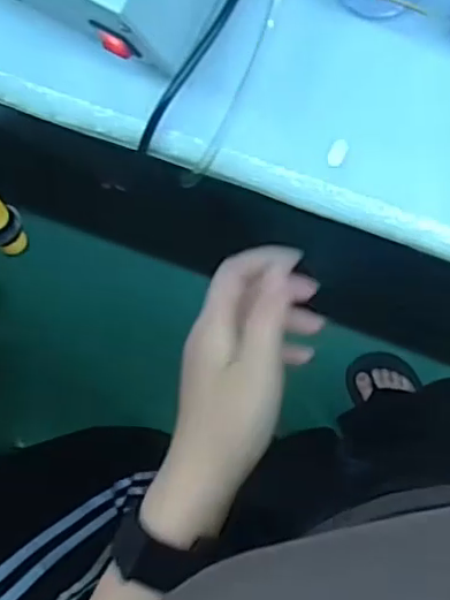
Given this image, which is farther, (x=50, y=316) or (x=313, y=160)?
(x=50, y=316)

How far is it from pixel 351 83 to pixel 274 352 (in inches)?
8.52

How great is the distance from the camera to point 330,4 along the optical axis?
425 mm

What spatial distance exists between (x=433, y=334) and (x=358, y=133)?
29.43 inches

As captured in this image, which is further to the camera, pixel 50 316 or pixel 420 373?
pixel 50 316

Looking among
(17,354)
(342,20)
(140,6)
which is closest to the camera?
(140,6)

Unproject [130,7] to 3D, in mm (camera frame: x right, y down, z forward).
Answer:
(-49, -155, 373)

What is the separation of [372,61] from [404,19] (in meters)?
0.03

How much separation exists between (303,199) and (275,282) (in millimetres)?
147

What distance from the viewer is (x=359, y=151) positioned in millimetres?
435

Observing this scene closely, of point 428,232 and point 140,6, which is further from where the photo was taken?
point 428,232

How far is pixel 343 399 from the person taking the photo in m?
1.12

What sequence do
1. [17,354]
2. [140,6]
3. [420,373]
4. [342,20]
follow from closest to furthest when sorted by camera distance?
[140,6], [342,20], [420,373], [17,354]

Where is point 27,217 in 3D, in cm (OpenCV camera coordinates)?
(-36.5, -15.4, 131.6)

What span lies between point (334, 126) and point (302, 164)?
0.103 feet

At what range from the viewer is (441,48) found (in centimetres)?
42.7

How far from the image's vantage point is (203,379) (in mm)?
307

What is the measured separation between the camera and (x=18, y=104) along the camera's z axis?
495 mm

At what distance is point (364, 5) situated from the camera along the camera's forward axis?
42.2 centimetres

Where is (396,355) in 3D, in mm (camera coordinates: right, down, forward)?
(288, 93, 1119)

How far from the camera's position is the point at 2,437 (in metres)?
1.39

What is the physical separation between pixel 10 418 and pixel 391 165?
1.15 metres

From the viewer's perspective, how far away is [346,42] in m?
0.43
